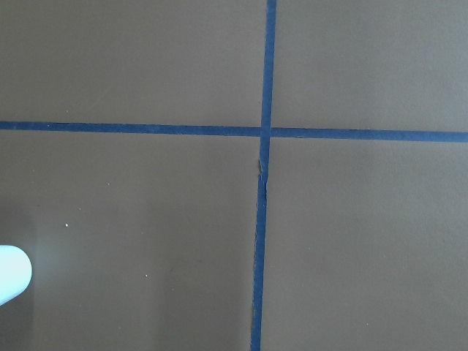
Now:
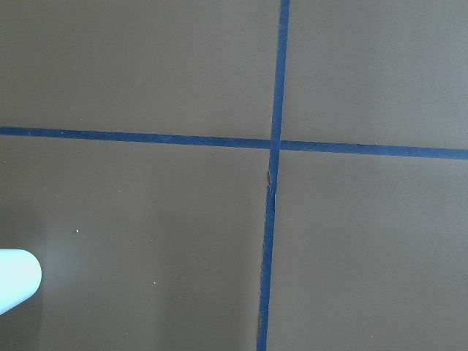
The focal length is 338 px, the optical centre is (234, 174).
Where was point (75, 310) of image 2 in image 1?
[67, 305]
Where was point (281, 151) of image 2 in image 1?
[271, 138]
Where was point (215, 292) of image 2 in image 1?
[208, 284]
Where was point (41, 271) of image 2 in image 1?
[31, 266]
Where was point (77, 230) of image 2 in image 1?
[66, 224]
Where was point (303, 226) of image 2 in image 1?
[295, 214]
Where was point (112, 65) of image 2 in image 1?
[97, 54]
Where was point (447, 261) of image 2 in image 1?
[442, 246]
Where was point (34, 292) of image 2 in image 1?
[25, 287]
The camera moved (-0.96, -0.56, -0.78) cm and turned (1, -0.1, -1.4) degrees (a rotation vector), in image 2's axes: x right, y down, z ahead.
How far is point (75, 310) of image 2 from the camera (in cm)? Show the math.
In image 1: (67, 305)
Lens distortion: small
With the camera's turn undone = (67, 305) rotated by (-1, 0.1, 1.4) degrees = (63, 308)
Disparity in x = 63 - 75 = -12 px
Pixels from centre = 63 - 234 = -171 px
Depth = (focal length * move right - pixels from centre * move ahead) / disparity = (338 * (-0.96) - (-171) * (-0.78)) / (-12) = (-324.48 - 133.38) / (-12) = -457.86 / (-12) = 38.2 cm
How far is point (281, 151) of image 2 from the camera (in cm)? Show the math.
In image 1: (271, 138)
Lens distortion: small
With the camera's turn undone = (271, 138) rotated by (-1, 0.1, 1.4) degrees = (272, 145)
Disparity in x = 272 - 281 = -9 px, too small to triangulate
Depth ~ 36.5 cm
